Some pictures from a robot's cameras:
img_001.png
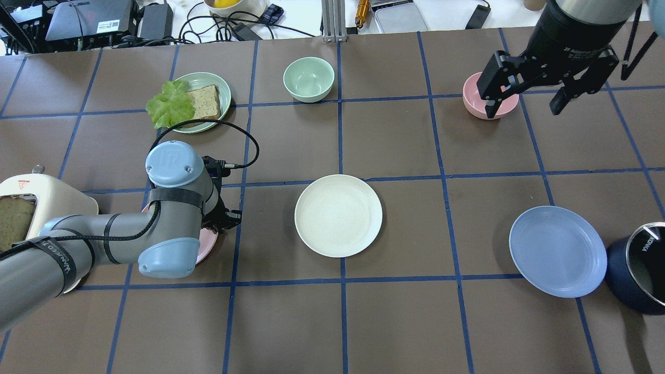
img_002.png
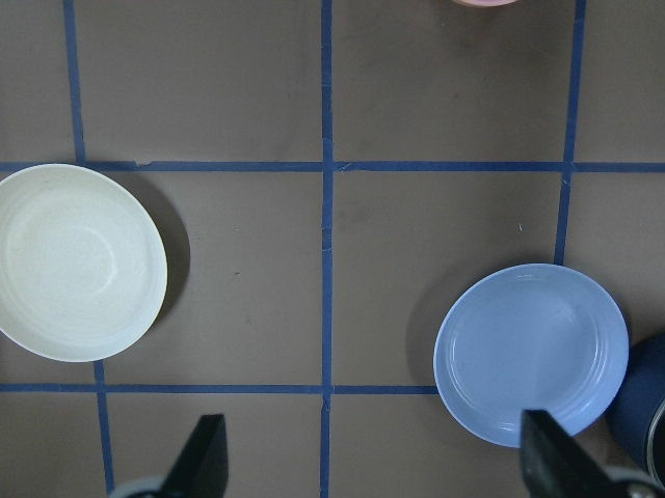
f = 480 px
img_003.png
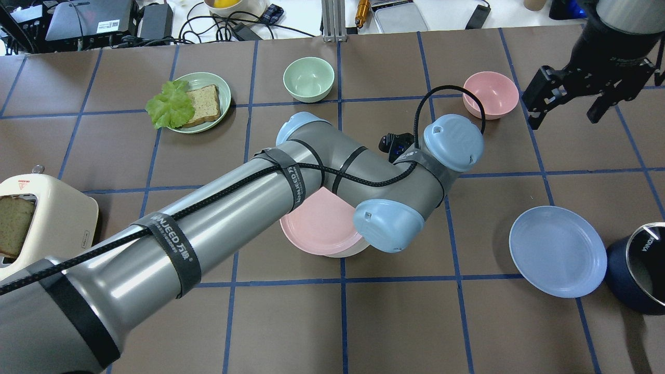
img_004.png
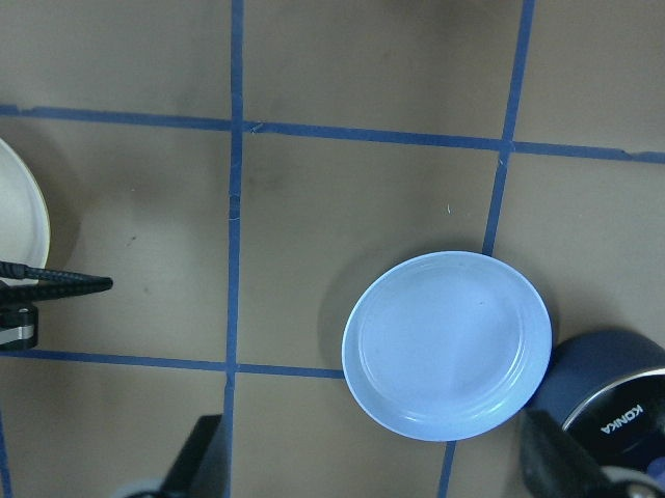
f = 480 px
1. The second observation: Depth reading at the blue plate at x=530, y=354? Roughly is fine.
51 cm
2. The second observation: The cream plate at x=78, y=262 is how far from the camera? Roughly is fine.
50 cm
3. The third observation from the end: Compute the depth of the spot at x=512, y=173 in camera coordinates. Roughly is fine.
48 cm
